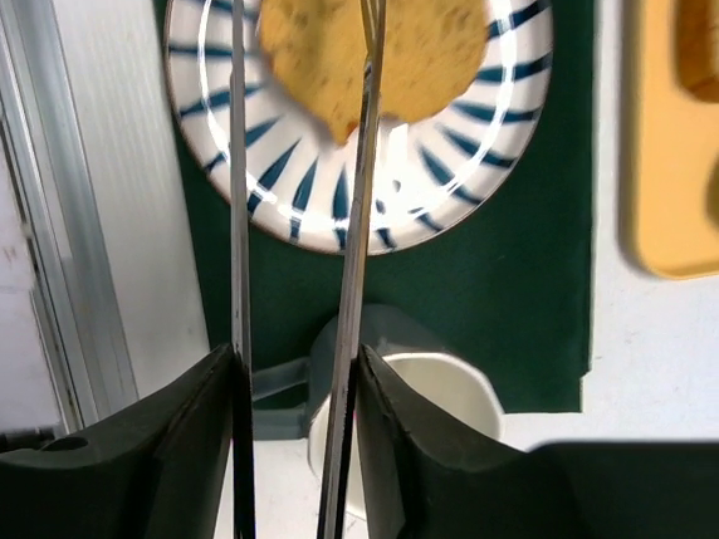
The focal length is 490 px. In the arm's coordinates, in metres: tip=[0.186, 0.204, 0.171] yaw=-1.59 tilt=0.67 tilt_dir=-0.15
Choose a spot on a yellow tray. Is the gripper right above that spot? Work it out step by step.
Yellow tray: pixel (673, 128)
Going straight down, the gripper lands at: (281, 274)
Gap right in the image ~ 0.240 m
Gap up in the image ~ 0.090 m
Image right, in the arm's axes = (cos(yaw), sin(yaw)) = (cos(-1.59), sin(-1.59)) = (-0.019, -1.000)
Image up, in the arm's axes = (-sin(yaw), cos(yaw)) = (1.000, -0.019)
Move = gap right * image right + gap up * image up = 0.240 * (-0.019, -1.000) + 0.090 * (1.000, -0.019) = (0.085, -0.242) m
New position = tip + move = (0.186, 0.204) + (0.085, -0.242) = (0.271, -0.038) m
Distance to move = sqrt(0.085**2 + (-0.242)**2) = 0.256 m
Lined up (within 0.02 m)? 0.256 >= 0.02, so no
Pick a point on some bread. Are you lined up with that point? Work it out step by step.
Bread: pixel (312, 29)
Going straight down, the gripper lands at: (281, 274)
Gap right in the image ~ 0.015 m
Gap up in the image ~ 0.125 m
Image right, in the arm's axes = (cos(yaw), sin(yaw)) = (cos(-1.59), sin(-1.59)) = (-0.019, -1.000)
Image up, in the arm's axes = (-sin(yaw), cos(yaw)) = (1.000, -0.019)
Move = gap right * image right + gap up * image up = 0.015 * (-0.019, -1.000) + 0.125 * (1.000, -0.019) = (0.125, -0.017) m
New position = tip + move = (0.186, 0.204) + (0.125, -0.017) = (0.311, 0.187) m
Distance to move = sqrt(0.125**2 + (-0.017)**2) = 0.126 m
Lined up (within 0.02 m)? 0.126 >= 0.02, so no
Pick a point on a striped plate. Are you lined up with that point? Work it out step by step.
Striped plate: pixel (440, 163)
Going straight down, the gripper lands at: (281, 274)
Gap right in the image ~ 0.090 m
Gap up in the image ~ 0.065 m
Image right, in the arm's axes = (cos(yaw), sin(yaw)) = (cos(-1.59), sin(-1.59)) = (-0.019, -1.000)
Image up, in the arm's axes = (-sin(yaw), cos(yaw)) = (1.000, -0.019)
Move = gap right * image right + gap up * image up = 0.090 * (-0.019, -1.000) + 0.065 * (1.000, -0.019) = (0.063, -0.091) m
New position = tip + move = (0.186, 0.204) + (0.063, -0.091) = (0.249, 0.113) m
Distance to move = sqrt(0.063**2 + (-0.091)**2) = 0.111 m
Lined up (within 0.02 m)? 0.111 >= 0.02, so no
